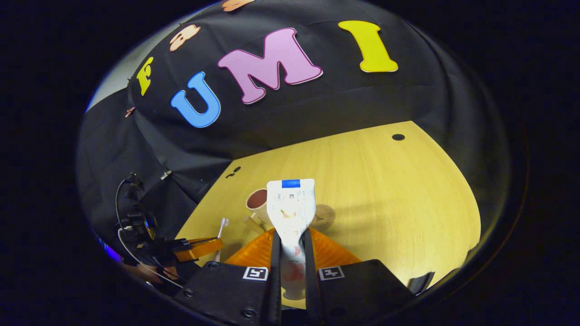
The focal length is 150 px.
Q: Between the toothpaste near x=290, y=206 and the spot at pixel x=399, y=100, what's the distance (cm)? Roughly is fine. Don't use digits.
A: Sixty-six centimetres
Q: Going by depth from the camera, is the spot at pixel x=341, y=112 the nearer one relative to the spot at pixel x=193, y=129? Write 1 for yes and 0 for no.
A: 1
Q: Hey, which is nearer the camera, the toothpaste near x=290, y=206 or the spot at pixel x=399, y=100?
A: The toothpaste near x=290, y=206
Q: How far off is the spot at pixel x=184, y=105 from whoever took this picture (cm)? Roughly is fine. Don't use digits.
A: Fifty-six centimetres
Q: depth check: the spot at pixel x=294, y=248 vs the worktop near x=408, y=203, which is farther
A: The worktop near x=408, y=203
